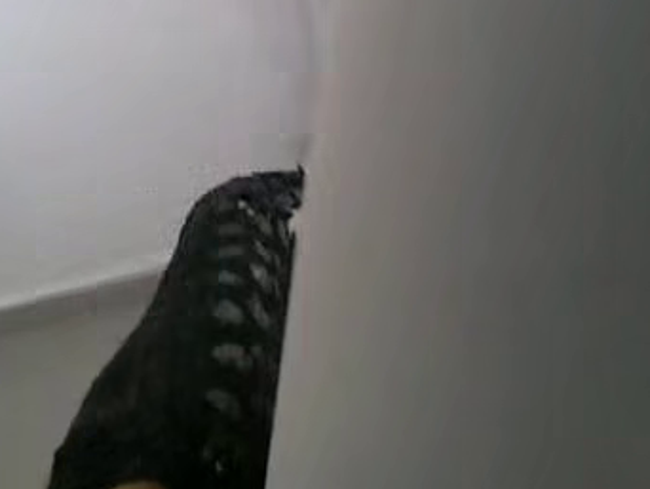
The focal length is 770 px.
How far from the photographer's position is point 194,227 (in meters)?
0.09

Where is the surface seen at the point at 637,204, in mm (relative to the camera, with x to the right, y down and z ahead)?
(20, -3, 48)

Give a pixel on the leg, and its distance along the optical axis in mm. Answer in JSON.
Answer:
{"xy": [588, 185], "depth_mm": 49}

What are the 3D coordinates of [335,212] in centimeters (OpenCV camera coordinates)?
(0.1, -0.3, 6.0)

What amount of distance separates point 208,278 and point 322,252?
0.01 metres

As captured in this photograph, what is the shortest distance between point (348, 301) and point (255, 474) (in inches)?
0.77

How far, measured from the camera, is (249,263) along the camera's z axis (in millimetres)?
74

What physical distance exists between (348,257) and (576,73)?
0.02 metres

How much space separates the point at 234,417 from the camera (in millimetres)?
69

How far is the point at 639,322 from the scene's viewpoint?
52 millimetres

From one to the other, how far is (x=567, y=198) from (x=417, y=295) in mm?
13

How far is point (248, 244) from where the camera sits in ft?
0.25

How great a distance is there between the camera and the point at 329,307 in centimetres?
6.3

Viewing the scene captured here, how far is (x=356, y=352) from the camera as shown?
6.3 centimetres

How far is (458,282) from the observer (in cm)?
5.5
